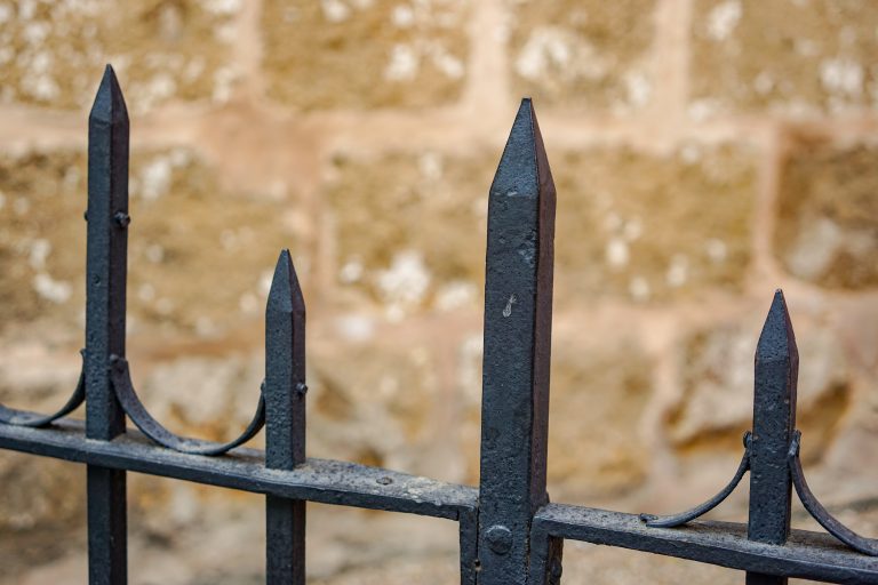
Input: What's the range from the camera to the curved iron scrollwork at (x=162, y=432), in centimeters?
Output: 75cm.
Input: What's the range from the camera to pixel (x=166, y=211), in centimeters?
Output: 110cm.
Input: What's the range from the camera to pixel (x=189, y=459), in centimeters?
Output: 74cm.
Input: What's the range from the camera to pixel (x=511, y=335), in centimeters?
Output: 67cm.
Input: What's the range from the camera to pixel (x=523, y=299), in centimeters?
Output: 67cm.
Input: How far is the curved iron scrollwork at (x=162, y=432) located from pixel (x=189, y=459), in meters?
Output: I get 0.02m.
